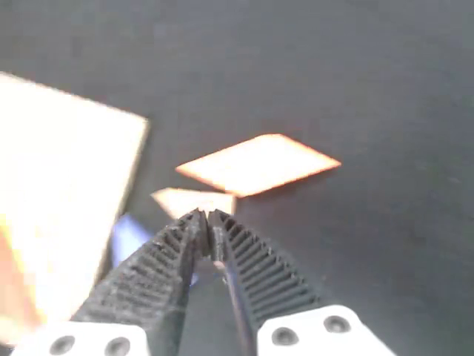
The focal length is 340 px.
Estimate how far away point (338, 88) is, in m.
0.181
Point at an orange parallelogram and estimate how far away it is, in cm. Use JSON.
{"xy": [259, 163], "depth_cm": 17.4}
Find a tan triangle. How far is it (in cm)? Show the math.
Location: (188, 199)
Opposite edges: (158, 203), (235, 203)
Size in pixels = 235 - 158 = 77 px
True size ~ 4.0 cm
Distance from the camera = focal length * true size / size in pixels = 340 * 4.0 / 77 = 17.7 cm
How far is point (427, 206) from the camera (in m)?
0.176
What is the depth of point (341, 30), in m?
0.185
